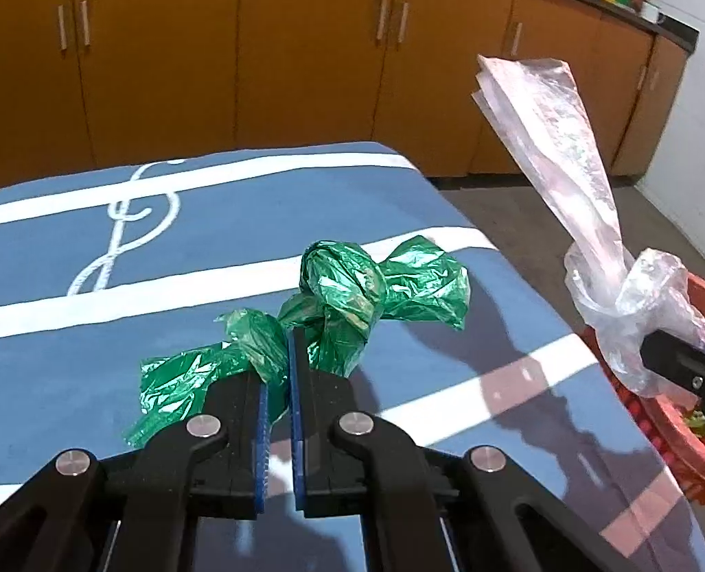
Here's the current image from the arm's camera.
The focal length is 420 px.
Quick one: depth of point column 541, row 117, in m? 0.163 m
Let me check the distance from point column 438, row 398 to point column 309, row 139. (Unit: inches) 38.3 in
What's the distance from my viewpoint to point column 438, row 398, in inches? 9.6 in
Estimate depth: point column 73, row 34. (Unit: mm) 667 mm
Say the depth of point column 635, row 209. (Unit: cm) 158.4 cm
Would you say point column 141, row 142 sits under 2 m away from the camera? yes
